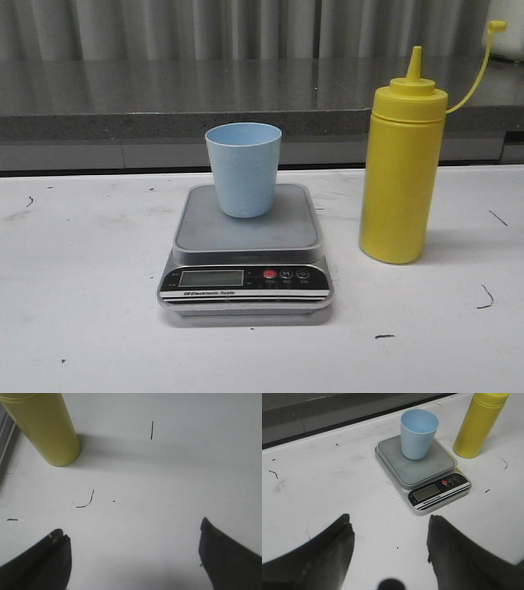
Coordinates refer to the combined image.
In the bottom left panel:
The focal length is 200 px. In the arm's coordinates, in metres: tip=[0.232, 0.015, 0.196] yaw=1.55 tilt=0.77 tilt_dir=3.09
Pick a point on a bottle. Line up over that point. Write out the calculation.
Bottle: at (47, 427)
Where the gripper would land: (132, 561)
Offset right in the image ≈ -0.097 m
Offset up in the image ≈ 0.142 m
Image right, in the arm's axes = (cos(yaw), sin(yaw)) = (cos(1.55), sin(1.55)) = (0.021, 1.000)
Image up, in the arm's axes = (-sin(yaw), cos(yaw)) = (-1.000, 0.021)
Move = offset right · image right + offset up · image up = -0.097 · (0.021, 1.000) + 0.142 · (-1.000, 0.021) = (-0.144, -0.094) m
Goal = tip + move = (0.232, 0.015) + (-0.144, -0.094) = (0.088, -0.079) m
Distance to move = √((-0.144)² + (-0.094)²) = 0.172 m
Already lined up (within 0.02 m)? 0.172 ≥ 0.02, so no
